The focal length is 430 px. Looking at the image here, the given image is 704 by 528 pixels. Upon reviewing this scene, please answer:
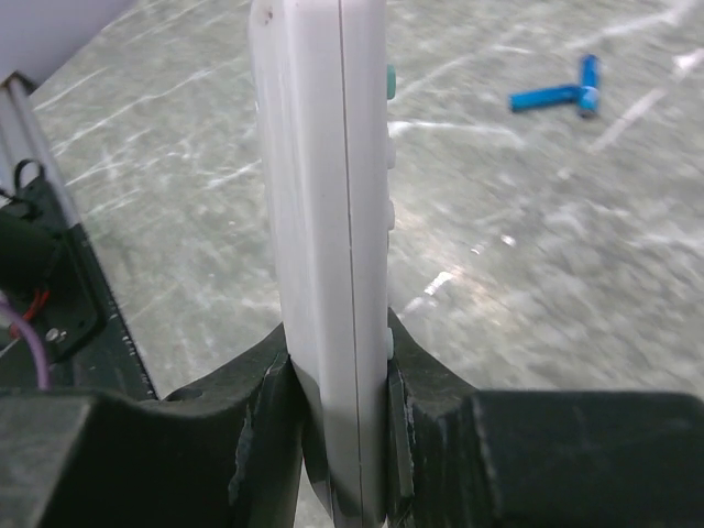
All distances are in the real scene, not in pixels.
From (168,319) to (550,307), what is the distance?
0.271 m

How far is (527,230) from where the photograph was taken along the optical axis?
0.879ft

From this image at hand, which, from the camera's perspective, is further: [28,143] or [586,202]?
[28,143]

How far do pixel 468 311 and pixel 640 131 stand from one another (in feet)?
0.511

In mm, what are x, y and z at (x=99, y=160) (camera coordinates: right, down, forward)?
(-258, -101, 424)

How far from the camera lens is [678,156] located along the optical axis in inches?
9.99

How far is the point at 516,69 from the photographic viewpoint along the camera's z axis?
308 millimetres

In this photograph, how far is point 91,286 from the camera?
14.39 inches

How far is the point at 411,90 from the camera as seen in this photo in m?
0.331

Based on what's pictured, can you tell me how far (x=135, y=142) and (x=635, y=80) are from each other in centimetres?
41.9

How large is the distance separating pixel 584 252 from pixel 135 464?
0.263 meters

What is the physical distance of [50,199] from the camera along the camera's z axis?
1.364ft

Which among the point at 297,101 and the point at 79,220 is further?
the point at 79,220

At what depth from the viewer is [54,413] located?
32mm

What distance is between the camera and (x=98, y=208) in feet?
1.317

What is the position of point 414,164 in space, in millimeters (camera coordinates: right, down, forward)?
(39, -69, 309)

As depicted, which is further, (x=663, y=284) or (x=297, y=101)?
(x=663, y=284)

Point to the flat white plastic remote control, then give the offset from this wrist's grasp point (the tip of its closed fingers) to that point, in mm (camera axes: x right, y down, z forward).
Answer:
(331, 198), offset (1, -28, -82)
